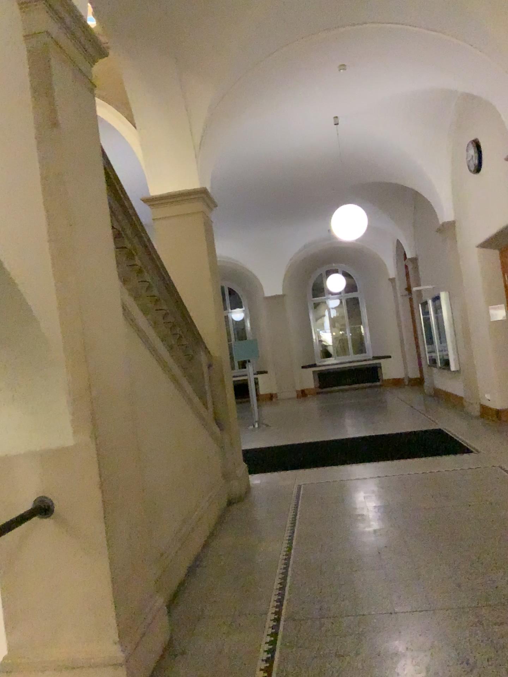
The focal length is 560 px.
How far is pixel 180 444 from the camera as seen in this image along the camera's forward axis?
176 inches

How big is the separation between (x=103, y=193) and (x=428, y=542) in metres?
3.13

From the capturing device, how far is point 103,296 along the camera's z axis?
2.82m

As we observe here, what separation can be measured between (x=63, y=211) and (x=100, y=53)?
109 cm

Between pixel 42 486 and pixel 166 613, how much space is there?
1.29 m

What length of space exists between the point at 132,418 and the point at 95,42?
2.07 metres

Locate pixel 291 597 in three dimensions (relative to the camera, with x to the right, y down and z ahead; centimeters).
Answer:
(23, 158, 334)

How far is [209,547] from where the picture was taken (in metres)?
4.38

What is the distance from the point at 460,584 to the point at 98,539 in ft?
6.83

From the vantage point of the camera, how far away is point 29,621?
2510 mm

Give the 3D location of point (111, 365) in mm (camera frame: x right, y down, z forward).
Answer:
(-686, 164, 2729)

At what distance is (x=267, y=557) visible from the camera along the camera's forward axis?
4.02m

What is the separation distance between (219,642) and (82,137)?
2704 millimetres

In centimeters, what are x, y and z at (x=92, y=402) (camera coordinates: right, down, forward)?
(-74, 33, 260)

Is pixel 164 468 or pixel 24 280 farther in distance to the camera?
pixel 164 468

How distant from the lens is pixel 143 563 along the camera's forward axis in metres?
2.86

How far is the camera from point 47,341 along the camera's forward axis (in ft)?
8.04

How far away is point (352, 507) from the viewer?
4953mm

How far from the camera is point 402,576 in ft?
11.3
